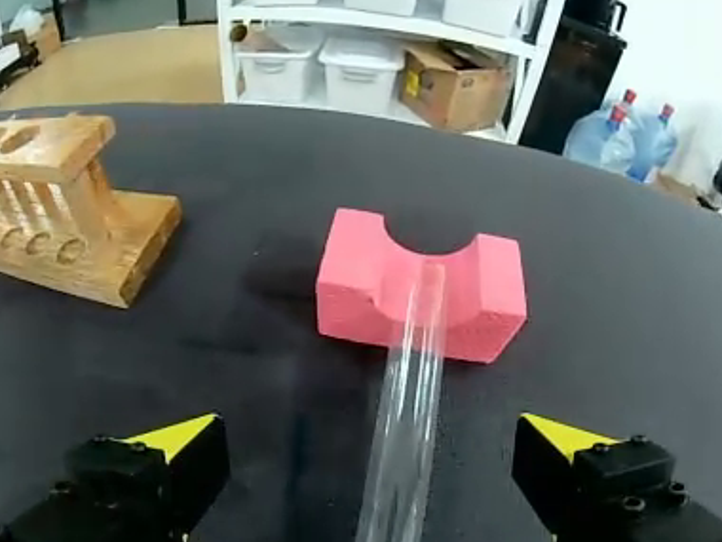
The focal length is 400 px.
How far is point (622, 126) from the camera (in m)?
1.256
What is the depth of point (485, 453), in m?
0.149
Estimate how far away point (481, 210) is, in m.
0.246
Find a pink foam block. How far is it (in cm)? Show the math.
Position in the image: (354, 288)
Edges: (320, 269), (525, 307)
Span in pixels = √((525 − 320)² + (307 − 269)²) = 208 px
Physical span ≈ 7.9 cm
Depth = focal length × physical span / span in pixels = 400 × 7.9 / 208 = 15.2 cm
